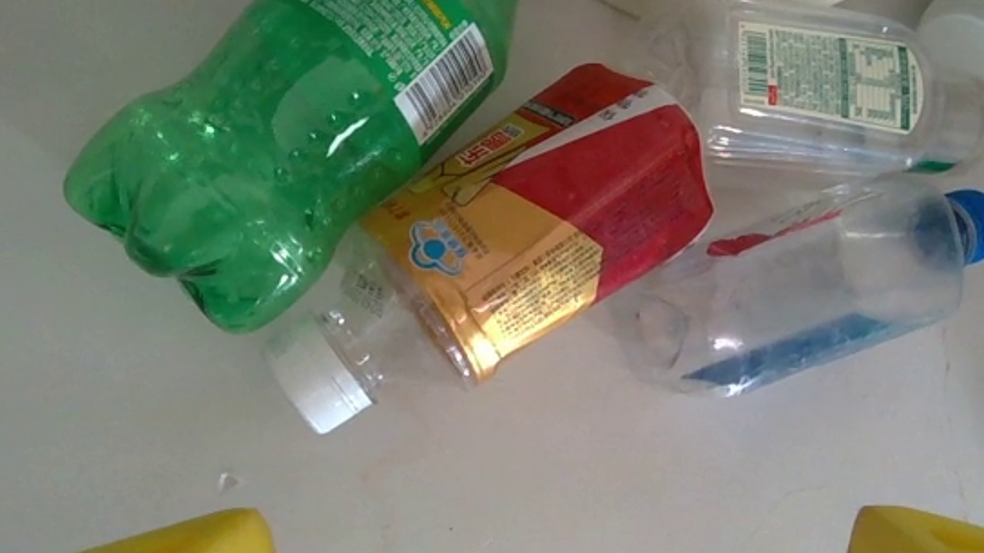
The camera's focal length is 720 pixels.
- Taking the blue cap at 981,225 as the fixed target, in which direction, right or left, must the crinkled green Sprite bottle at 267,116 travel within the frame?
- Right
- The gripper stays where it is. In which sideways direction in the picture should the white printed label at 820,82 be moved to line up with it?
- Left
- With this view, which vertical direction should the gripper go to avoid bumping into the crinkled green Sprite bottle at 267,116?
- Down
- To bring the crinkled green Sprite bottle at 267,116 over to the blue cap at 981,225, does the robot need to move it down or up in the image?
- Down
- The blue cap at 981,225 stays put while the crinkled green Sprite bottle at 267,116 is moved to it. Is that move closer to the camera or farther from the camera?
- Farther
- Would the fingertips end up short of the white printed label at 820,82 if the gripper moved forward exactly 9 centimetres?
- Yes
